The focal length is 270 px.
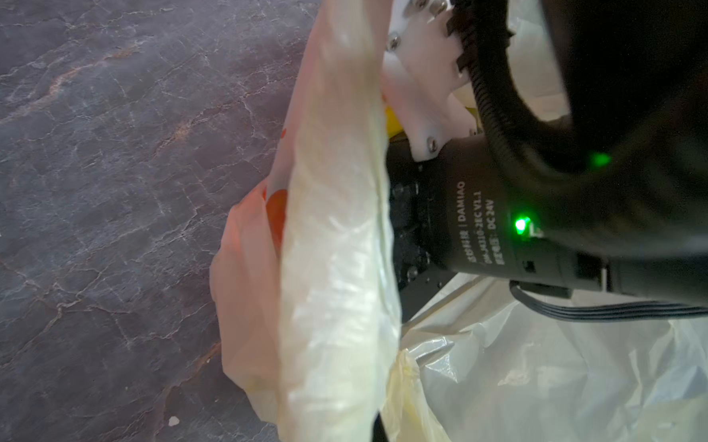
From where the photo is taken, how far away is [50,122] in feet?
0.727

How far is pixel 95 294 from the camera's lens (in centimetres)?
19.2

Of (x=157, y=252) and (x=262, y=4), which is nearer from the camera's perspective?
(x=157, y=252)

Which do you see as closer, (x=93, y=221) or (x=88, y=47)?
(x=93, y=221)

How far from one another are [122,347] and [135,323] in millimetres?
16

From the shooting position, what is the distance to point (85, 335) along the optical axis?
0.604ft

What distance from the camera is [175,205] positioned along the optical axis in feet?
0.725

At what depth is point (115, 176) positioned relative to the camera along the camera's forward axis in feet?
0.718

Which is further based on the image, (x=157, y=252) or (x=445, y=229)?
(x=157, y=252)

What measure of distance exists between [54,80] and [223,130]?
0.150 m

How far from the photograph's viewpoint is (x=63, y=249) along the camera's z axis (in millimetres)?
196

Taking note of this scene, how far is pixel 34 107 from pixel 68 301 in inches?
6.45

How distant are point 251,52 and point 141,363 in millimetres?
280

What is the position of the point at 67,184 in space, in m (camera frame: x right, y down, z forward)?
(-0.230, -0.027, 0.210)

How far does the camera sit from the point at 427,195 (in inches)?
4.34

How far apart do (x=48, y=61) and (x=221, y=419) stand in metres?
0.327

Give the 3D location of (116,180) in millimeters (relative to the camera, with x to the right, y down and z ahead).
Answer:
(-197, -32, 218)

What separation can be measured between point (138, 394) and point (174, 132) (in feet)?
0.640

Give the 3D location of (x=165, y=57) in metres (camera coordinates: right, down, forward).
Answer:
(-0.186, -0.150, 0.260)

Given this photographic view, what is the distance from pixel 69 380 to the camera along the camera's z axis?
0.575ft

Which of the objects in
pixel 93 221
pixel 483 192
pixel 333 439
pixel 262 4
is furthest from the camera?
pixel 262 4

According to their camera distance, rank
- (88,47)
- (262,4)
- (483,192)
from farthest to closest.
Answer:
(262,4)
(88,47)
(483,192)

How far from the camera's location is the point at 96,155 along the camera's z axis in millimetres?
221
